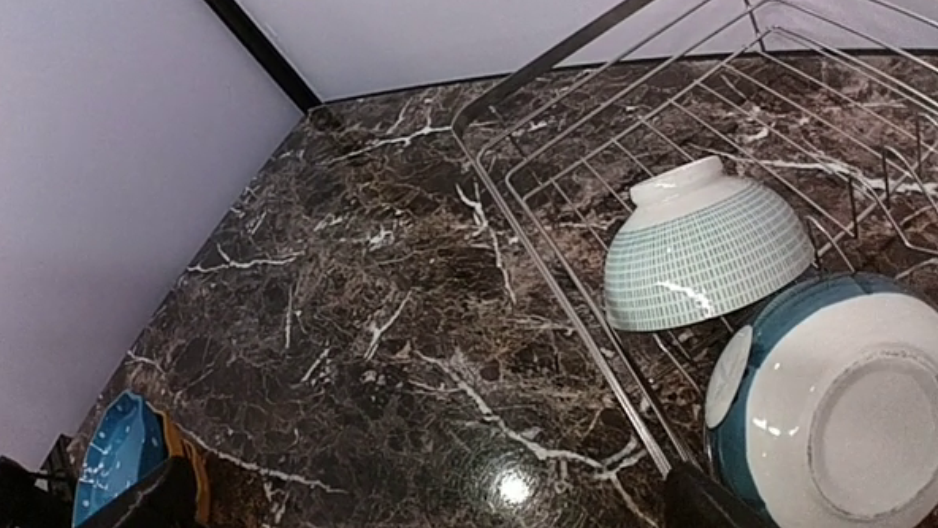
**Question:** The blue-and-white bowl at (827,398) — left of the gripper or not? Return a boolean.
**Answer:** false

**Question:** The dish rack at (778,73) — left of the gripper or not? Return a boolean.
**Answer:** false

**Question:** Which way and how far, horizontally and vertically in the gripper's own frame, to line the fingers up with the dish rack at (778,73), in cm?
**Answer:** Shift 29.4 cm to the right and 3.8 cm up.

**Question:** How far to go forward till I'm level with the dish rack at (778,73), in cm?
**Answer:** About 33.6 cm along the axis.

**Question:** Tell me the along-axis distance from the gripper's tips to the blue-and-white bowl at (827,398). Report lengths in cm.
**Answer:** About 3.4 cm along the axis.

